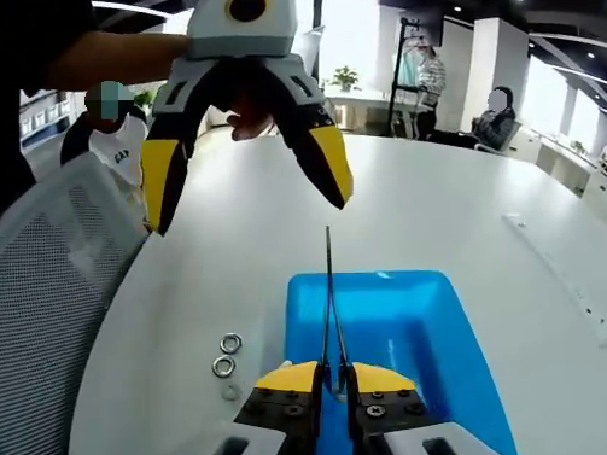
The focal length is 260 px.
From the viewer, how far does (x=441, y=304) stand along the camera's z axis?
0.17 metres

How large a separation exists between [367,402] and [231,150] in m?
0.65

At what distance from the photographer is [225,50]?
0.14m

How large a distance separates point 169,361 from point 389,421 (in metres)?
0.19

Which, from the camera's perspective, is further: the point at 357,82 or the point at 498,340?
the point at 357,82

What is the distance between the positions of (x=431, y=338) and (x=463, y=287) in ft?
0.30

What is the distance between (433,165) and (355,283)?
48.0cm

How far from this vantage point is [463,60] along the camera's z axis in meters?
2.94

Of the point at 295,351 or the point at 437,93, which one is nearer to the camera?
the point at 295,351

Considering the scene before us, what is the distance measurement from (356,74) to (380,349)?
333.0 centimetres

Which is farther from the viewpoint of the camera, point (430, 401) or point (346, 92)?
point (346, 92)

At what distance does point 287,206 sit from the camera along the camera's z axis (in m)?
0.37

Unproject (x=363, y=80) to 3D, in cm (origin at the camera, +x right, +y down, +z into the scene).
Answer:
(85.2, -231.9, 342.3)

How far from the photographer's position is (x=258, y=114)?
0.580ft

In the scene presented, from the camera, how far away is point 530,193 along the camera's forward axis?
455 millimetres

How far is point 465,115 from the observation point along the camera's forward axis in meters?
3.41

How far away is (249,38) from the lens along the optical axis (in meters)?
0.14

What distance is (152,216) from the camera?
0.338 ft

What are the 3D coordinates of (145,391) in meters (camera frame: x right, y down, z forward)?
(-0.133, 0.124, 0.143)

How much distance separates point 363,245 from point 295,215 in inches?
4.18

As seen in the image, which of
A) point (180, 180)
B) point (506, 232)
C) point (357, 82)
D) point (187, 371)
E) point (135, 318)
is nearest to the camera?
point (180, 180)

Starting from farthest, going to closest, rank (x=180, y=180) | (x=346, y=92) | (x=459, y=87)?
1. (x=459, y=87)
2. (x=346, y=92)
3. (x=180, y=180)

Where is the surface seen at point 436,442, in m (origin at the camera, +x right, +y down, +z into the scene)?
(0.033, 0.056, 0.042)
